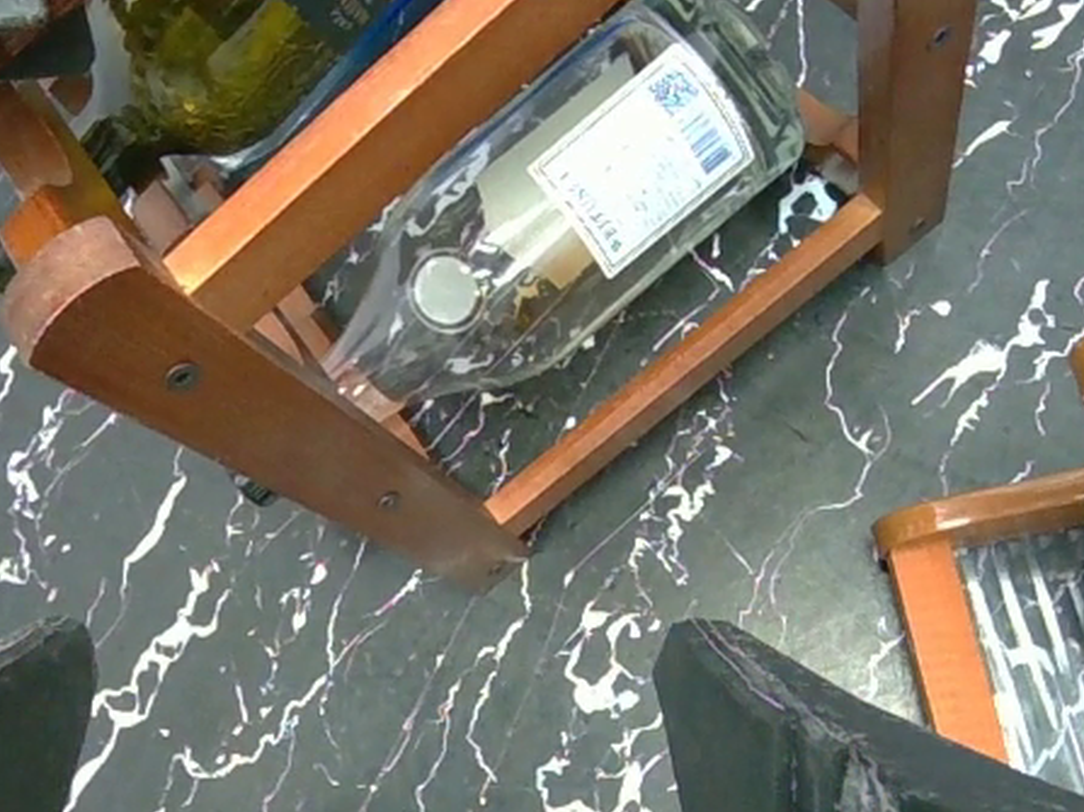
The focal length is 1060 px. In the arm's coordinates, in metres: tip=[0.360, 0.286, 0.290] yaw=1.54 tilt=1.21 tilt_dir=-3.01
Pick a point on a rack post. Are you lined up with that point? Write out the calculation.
Rack post: pixel (255, 422)
Spot straight below the gripper: (691, 761)
Offset right in the picture ≈ -0.064 m
Offset up in the picture ≈ 0.069 m
Picture right, in the arm's axes = (cos(yaw), sin(yaw)) = (cos(1.54), sin(1.54)) = (0.031, 1.000)
Picture up, in the arm's axes = (-sin(yaw), cos(yaw)) = (-1.000, 0.031)
Move = offset right × picture right + offset up × picture up = -0.064 × (0.031, 1.000) + 0.069 × (-1.000, 0.031) = (-0.071, -0.062) m
Target = tip + move = (0.360, 0.286) + (-0.071, -0.062) = (0.289, 0.224) m
Distance to move = √((-0.071)² + (-0.062)²) = 0.094 m
Lined up (within 0.02 m)? 0.094 ≥ 0.02, so no
